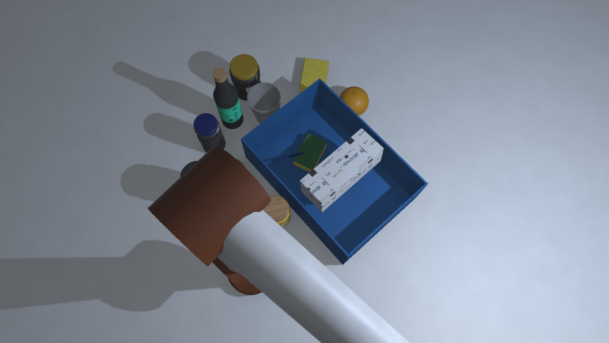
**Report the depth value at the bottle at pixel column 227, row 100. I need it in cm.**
Looks like 107.2cm.

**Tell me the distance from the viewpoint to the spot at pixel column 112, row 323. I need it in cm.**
Approximately 103.1cm.

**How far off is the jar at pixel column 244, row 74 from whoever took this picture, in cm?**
About 113.2cm from the camera.

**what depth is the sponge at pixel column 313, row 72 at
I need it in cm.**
Around 123.8cm.

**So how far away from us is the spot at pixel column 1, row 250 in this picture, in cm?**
Estimated at 108.4cm.

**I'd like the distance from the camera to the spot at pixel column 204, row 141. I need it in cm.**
The camera is 109.8cm from the spot at pixel column 204, row 141.

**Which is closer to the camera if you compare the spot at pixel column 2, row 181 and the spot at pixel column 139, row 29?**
That would be the spot at pixel column 2, row 181.

